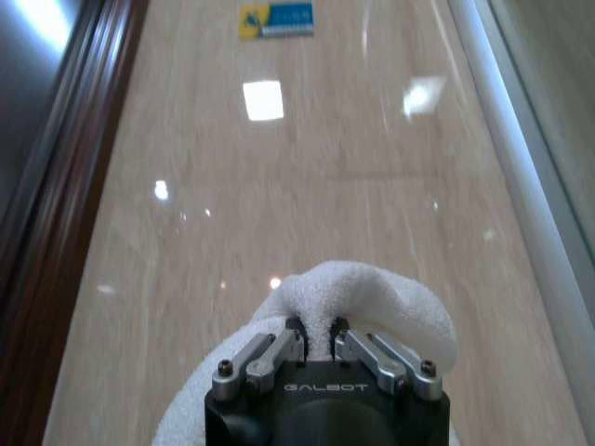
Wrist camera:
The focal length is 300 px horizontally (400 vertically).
Estimate the camera's range to the spot at pixel (x=418, y=203). I need it in cm. Round it. Digits only.
37

So how far away from us is the spot at pixel (x=525, y=313) in this picture, in cm? Round it. Digits only.
32

distance the spot at pixel (x=189, y=325) and the spot at pixel (x=554, y=162)
I need it in cm. Round it. Digits only.
44

